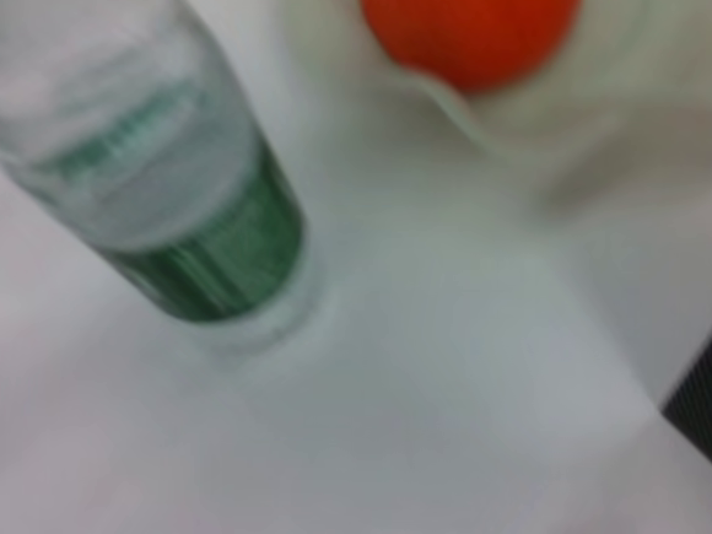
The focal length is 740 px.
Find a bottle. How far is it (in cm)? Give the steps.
Position in the image: (172, 178)
Edges: (32, 195), (241, 91)
Size in pixels = sqrt((241 - 32)^2 + (195 - 91)^2) = 233 px
True size ≈ 5.4 cm
Depth = focal length * true size / size in pixels = 740 * 5.4 / 233 = 17.2 cm
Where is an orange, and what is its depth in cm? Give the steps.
Position in the image: (472, 6)
Edges: (365, 19), (572, 19)
Size in pixels = 572 - 365 = 207 px
True size ≈ 7.7 cm
Depth = focal length * true size / size in pixels = 740 * 7.7 / 207 = 27.5 cm
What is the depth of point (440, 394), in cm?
24.6
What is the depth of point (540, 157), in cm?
28.0
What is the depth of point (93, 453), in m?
0.252
